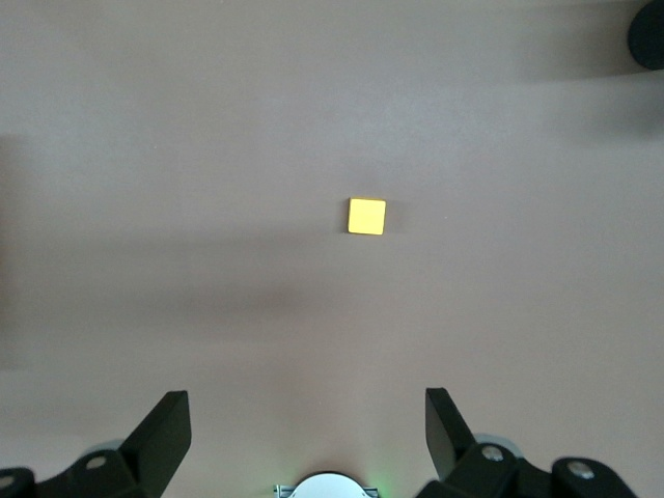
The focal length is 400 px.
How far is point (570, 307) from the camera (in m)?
0.65
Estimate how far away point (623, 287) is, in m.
0.64
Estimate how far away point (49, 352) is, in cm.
67.9
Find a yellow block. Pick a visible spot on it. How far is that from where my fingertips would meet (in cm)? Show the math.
Where the fingertips would meet: at (308, 396), depth ≈ 16.4 cm
Yellow block: at (366, 217), depth ≈ 58.2 cm
Ahead = object depth - fingertip depth = 58.2 - 16.4 = 41.8 cm
Right of the fingertips ≈ 5.7 cm
Down from the fingertips ≈ -10.8 cm
Distance = √(ahead² + right² + down²) = √(41.8² + 5.7² + (-10.8)²) = 43.5 cm
